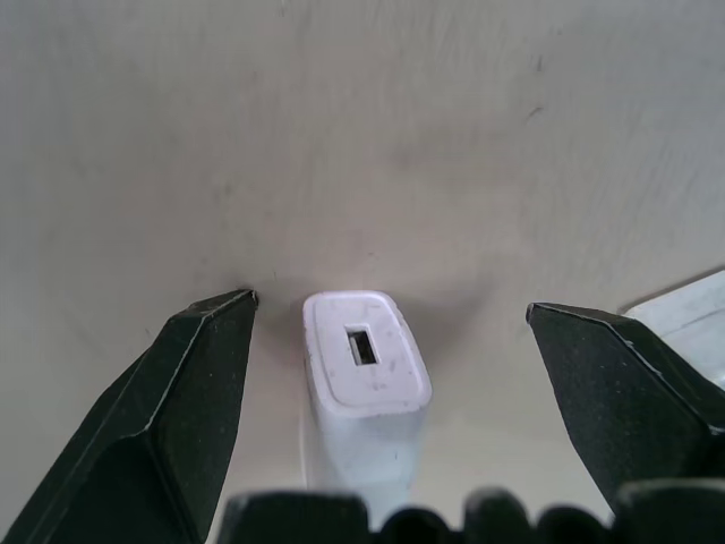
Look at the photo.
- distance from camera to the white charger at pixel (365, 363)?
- 97 millimetres
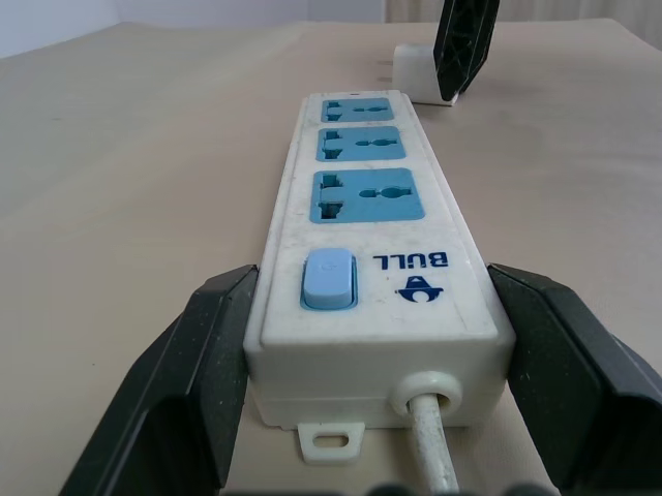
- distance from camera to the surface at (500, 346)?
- 82 millimetres
